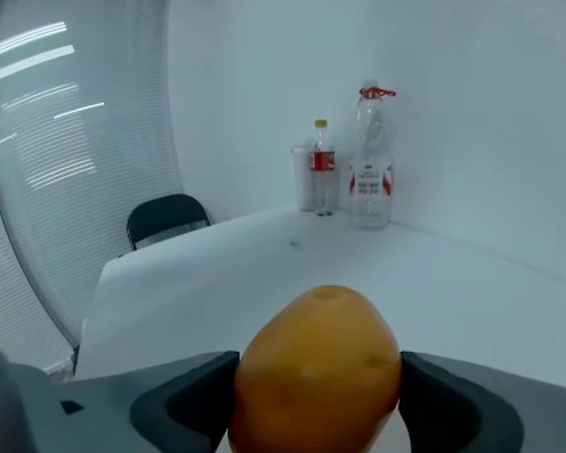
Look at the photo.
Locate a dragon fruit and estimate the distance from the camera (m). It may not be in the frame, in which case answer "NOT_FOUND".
NOT_FOUND
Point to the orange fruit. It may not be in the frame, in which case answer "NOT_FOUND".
(314, 371)
